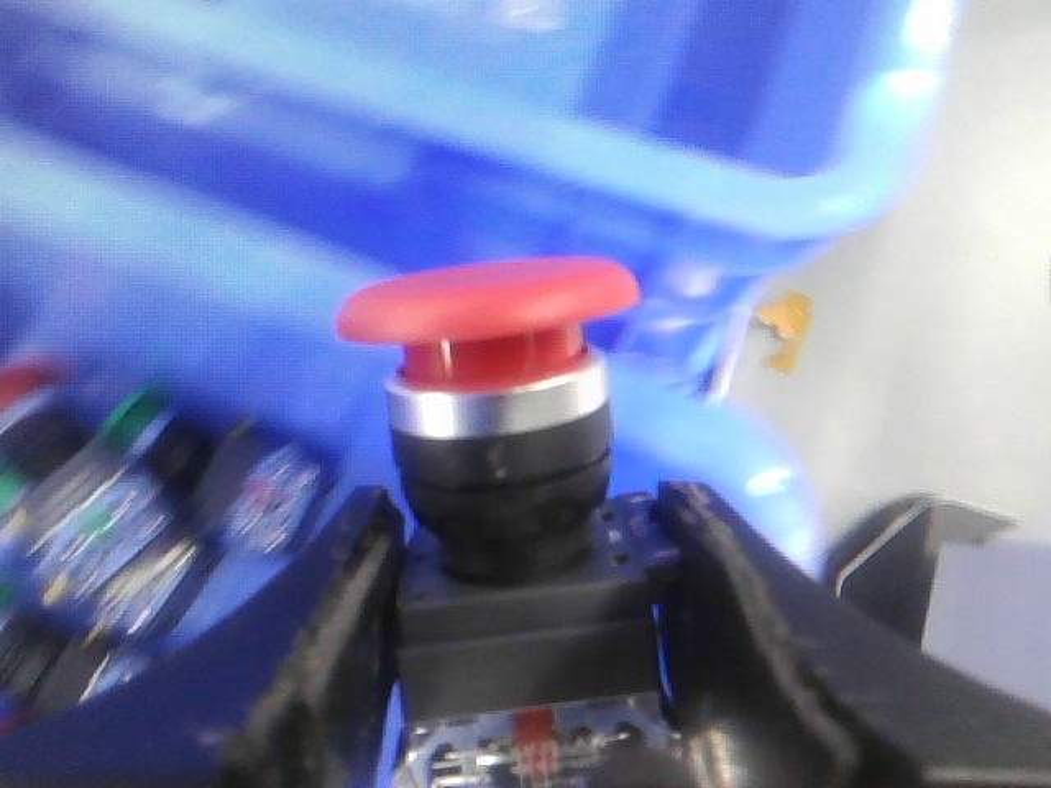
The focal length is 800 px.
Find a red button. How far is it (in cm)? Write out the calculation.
Pixel: (486, 324)
Edge pixels: (348, 339), (614, 312)
Size in the image = √((614 − 348)² + (339 − 312)²) = 267 px
True size ≈ 3.2 cm
Depth = focal length × true size ÷ size in the image = 800 × 3.2 ÷ 267 = 9.6 cm
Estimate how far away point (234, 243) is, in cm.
17.4
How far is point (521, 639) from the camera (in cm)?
9.7
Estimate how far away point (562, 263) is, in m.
0.098
